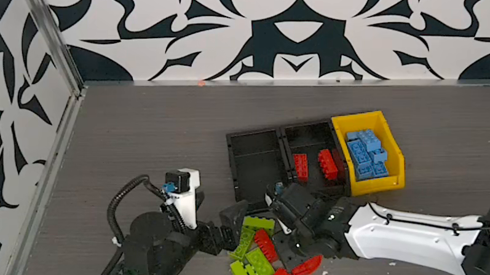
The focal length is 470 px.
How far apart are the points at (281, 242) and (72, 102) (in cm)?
77.5
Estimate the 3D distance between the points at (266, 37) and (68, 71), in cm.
52.4
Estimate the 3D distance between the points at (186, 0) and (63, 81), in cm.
42.5
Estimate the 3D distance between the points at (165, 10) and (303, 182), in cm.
52.3
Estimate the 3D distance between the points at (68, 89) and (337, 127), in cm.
74.2
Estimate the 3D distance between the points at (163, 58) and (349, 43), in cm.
48.9
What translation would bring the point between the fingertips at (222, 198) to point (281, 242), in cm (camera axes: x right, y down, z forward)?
10.5, 7.5, -1.8
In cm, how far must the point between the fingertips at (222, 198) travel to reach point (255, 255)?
16.7
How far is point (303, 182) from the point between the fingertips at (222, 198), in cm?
25.4
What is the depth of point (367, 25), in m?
1.153
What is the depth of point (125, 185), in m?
0.585
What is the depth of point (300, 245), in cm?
76.7
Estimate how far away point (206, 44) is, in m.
1.182
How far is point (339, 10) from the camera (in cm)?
111.9
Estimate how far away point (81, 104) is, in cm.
123.9
